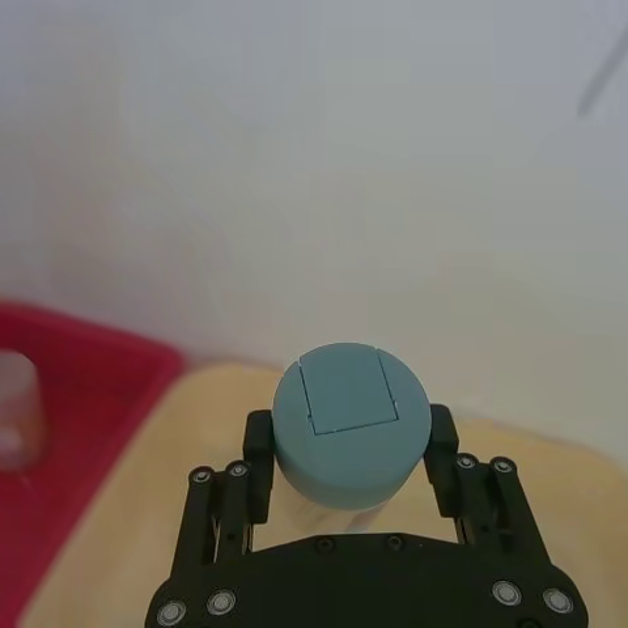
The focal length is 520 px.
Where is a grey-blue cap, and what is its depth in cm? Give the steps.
Pixel: (347, 419)
Edges: (351, 343), (351, 509)
Size in the image = 509 - 343 = 166 px
True size: about 5.3 cm
Depth = focal length * true size / size in the image = 520 * 5.3 / 166 = 16.6 cm
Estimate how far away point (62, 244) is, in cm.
39.6
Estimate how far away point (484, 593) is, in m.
0.099
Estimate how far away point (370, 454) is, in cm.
15.6
